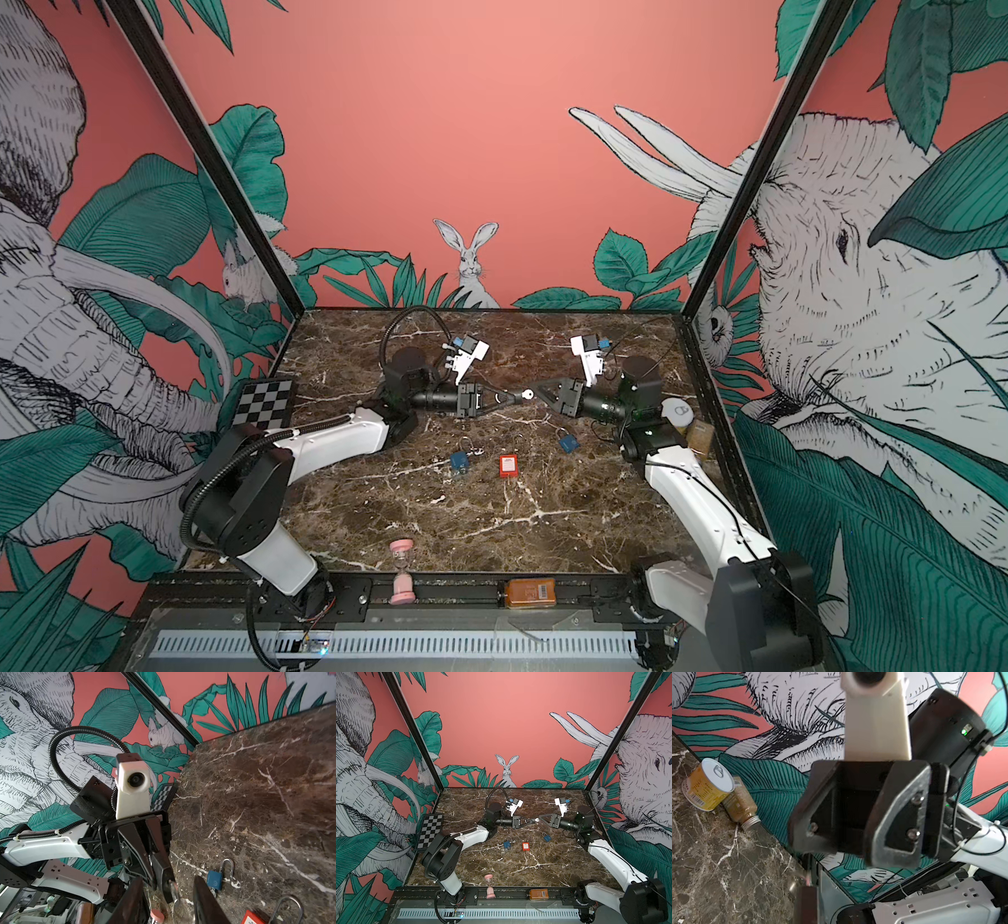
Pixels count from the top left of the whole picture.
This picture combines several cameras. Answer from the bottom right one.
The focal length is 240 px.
Can you estimate how far the jar at (740, 806) is from the yellow can at (709, 787) (centimeters)? Return JSON.
Answer:
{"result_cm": 8.4}
Please work out how wide the yellow can at (709, 787) is. Answer in centimeters. Return JSON.
Answer:
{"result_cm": 9.2}
Estimate depth: the jar at (740, 806). Answer in centimeters. Return JSON.
Answer:
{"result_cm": 50.6}
